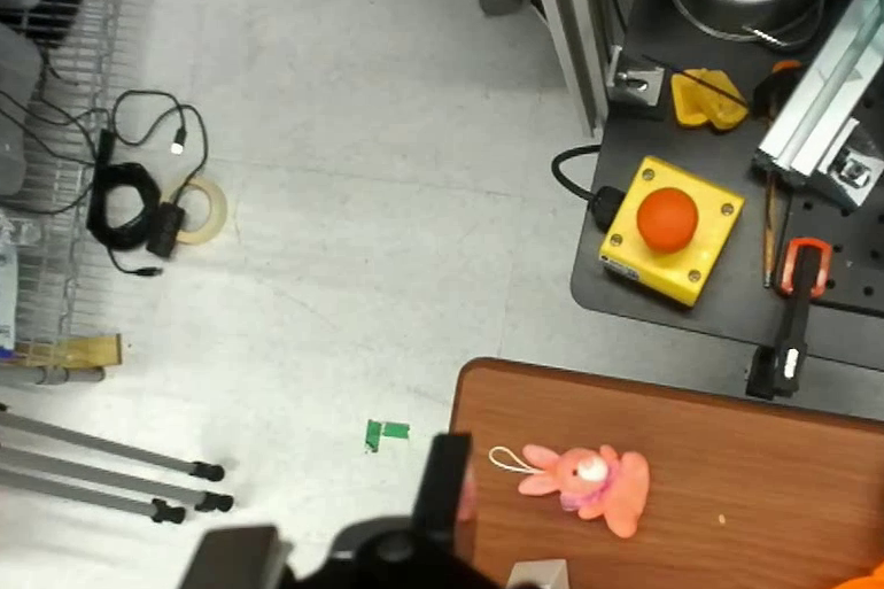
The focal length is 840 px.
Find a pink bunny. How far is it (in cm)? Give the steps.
Location: (603, 479)
Edges: (540, 473), (646, 499)
Size in pixels = √((646 − 540)² + (499 − 473)²) = 109 px
Real size ≈ 7.4 cm
Distance from the camera = focal length × real size ÷ size in pixels = 840 × 7.4 ÷ 109 = 57.0 cm
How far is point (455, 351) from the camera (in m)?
1.37
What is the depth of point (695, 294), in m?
0.55
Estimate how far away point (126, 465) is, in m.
1.37
